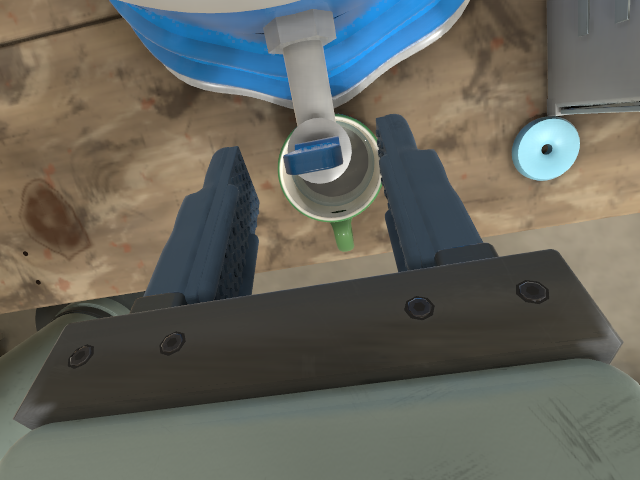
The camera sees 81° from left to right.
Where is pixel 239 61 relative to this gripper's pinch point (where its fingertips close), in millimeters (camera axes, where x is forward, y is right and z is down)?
(110, -53, -93)

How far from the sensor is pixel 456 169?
366 millimetres

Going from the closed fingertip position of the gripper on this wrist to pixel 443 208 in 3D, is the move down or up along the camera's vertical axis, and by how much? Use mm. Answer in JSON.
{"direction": "down", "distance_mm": 23}

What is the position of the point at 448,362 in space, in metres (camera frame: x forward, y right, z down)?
(0.054, 0.018, 0.018)

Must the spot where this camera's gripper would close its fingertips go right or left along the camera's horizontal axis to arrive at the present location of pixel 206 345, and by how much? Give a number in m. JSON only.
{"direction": "left", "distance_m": 0.017}

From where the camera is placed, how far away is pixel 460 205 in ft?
0.305

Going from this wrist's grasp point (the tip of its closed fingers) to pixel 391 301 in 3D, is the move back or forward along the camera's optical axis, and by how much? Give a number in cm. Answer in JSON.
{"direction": "back", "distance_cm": 8.7}

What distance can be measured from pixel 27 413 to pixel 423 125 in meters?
0.356

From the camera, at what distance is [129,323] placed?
72mm

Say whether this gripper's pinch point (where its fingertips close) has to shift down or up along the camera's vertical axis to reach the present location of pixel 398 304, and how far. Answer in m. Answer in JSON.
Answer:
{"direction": "down", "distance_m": 0.042}

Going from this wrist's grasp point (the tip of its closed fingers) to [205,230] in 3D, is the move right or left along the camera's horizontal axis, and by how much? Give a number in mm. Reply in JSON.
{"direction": "left", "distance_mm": 30}

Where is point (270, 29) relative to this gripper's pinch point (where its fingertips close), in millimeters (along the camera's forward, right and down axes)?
(35, -22, -73)

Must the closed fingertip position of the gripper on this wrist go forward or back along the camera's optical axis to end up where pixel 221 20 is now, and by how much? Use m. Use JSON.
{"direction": "forward", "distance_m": 0.029}

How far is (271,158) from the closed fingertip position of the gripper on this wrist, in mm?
232

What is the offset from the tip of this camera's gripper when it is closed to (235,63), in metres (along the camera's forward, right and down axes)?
(0.112, -0.056, -0.092)

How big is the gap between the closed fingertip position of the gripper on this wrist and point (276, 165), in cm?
23.2

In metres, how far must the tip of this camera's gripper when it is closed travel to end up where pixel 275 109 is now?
0.232

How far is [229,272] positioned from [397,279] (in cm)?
6.1

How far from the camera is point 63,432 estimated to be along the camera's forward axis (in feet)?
0.190

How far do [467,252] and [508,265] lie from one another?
1.5 centimetres
